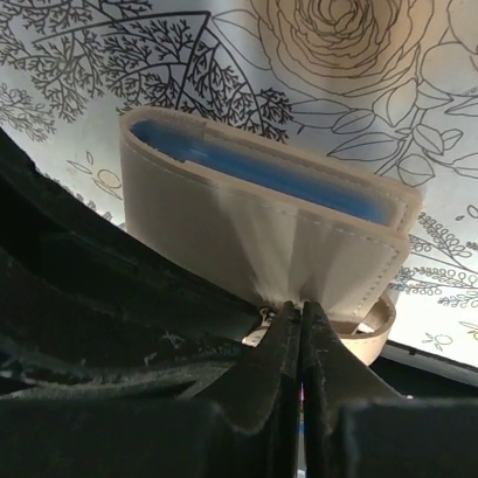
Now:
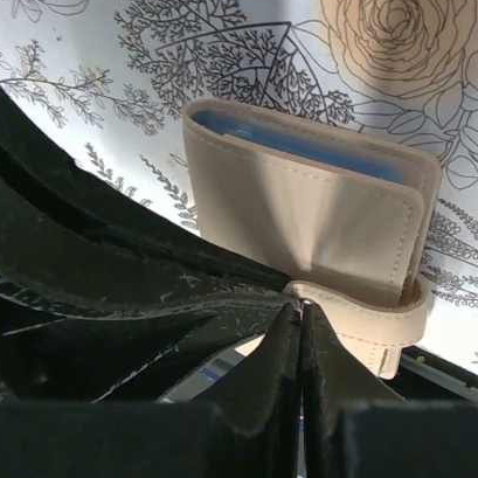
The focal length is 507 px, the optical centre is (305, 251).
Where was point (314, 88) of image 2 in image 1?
[244, 86]
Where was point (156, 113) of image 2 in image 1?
[43, 116]
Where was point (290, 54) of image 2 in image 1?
[211, 48]
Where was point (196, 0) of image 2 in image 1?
out of view
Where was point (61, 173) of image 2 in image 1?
moved
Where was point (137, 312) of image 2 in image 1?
moved
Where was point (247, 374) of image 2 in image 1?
on the gripper
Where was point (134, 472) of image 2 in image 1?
on the gripper
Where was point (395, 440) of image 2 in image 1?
on the gripper
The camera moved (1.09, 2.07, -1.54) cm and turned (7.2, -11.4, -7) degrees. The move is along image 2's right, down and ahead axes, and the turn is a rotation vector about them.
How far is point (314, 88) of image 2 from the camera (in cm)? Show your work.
Same point in image 1: (244, 86)
Lens distortion: small
Corrected for the turn = (244, 86) rotated by (-7.2, 11.4, 7) degrees = (362, 154)
Shift in y = 154 - 88 = 66 px
Pixels from centre = 154 - 251 = -97 px
Depth = (focal length * move down - pixels from centre * move ahead) / shift = (507 * 2.07 - (-97) * (-1.54)) / 66 = (1049.49 - 149.38) / 66 = 900.11 / 66 = 13.6 cm
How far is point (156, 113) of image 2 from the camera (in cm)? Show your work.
Same point in image 1: (43, 116)
Lens distortion: small
Corrected for the turn = (43, 116) rotated by (-7.2, 11.4, 7) degrees = (178, 168)
Shift in y = 168 - 113 = 55 px
Pixels from centre = 168 - 251 = -83 px
Depth = (focal length * move down - pixels from centre * move ahead) / shift = (507 * 2.07 - (-83) * (-1.54)) / 55 = (1049.49 - 127.82) / 55 = 921.67 / 55 = 16.8 cm
